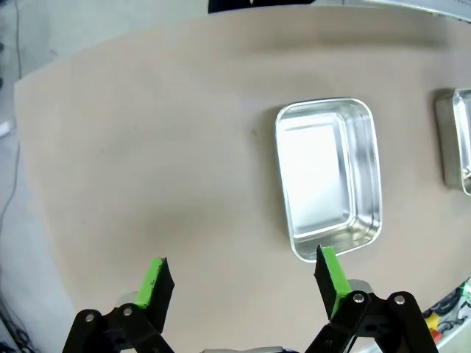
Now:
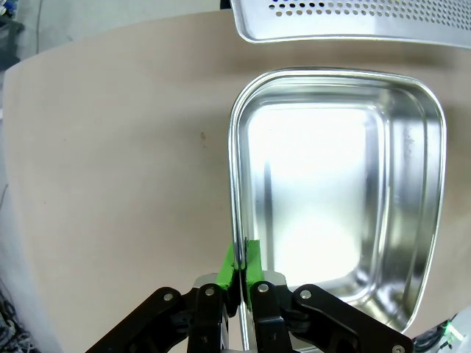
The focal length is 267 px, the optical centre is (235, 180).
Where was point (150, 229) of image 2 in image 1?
[209, 232]
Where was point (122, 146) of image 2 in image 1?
[170, 152]
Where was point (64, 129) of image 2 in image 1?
[99, 140]
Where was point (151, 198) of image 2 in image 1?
[208, 201]
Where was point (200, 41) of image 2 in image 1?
[236, 40]
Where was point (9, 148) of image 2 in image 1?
[32, 168]
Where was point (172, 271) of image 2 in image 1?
[234, 270]
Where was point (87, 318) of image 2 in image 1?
hidden
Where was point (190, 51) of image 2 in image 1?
[229, 51]
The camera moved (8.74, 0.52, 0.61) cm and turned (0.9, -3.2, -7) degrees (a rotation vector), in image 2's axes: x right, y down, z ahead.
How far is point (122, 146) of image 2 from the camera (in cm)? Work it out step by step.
In image 1: (170, 152)
Lens distortion: too large to triangulate
Depth: about 32.0 cm
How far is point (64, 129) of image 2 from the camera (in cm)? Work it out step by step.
In image 1: (99, 140)
Lens distortion: too large to triangulate
Depth: about 31.1 cm
